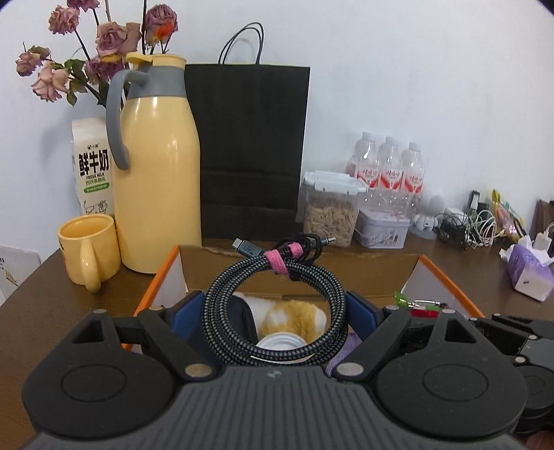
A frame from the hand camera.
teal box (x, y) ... no teal box visible
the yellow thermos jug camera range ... 302 mm
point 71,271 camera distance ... 283 mm
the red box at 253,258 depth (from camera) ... not in view
